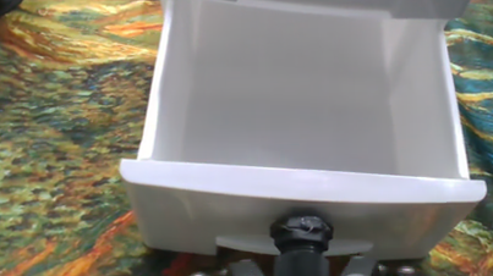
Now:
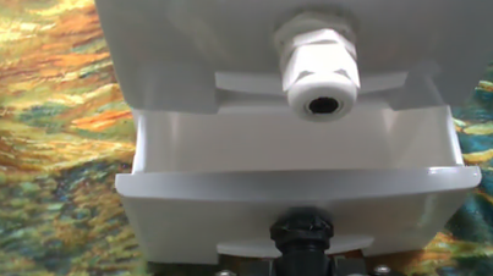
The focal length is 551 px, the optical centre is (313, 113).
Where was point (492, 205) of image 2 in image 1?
[478, 137]
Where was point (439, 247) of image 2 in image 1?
hidden
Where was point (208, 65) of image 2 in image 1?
out of view
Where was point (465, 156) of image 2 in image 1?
[459, 96]
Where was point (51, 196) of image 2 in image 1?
[82, 84]
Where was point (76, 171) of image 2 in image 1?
[105, 67]
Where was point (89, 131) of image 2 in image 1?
[120, 36]
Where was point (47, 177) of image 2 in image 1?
[79, 69]
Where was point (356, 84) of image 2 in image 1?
out of view
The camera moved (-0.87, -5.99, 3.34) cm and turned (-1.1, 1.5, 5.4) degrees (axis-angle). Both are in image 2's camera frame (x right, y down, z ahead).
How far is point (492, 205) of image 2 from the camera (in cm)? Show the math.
Match in image 1: (478, 137)
Lens distortion: small
With the camera's turn undone = (478, 137) rotated by (1.1, -1.5, -5.4) degrees = (463, 111)
Disparity in y = 111 - 205 = -94 px
Pixels from centre = 111 - 113 = -2 px
Depth = (focal length * move down - pixels from centre * move ahead) / disparity = (551 * (-5.99) - (-2) * 3.34) / (-94) = (-3300.49 - (-6.68)) / (-94) = -3293.81 / (-94) = 35.0 cm
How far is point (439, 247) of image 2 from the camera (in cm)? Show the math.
Match in image 1: hidden, so can't triangulate
Depth ~ 33.6 cm
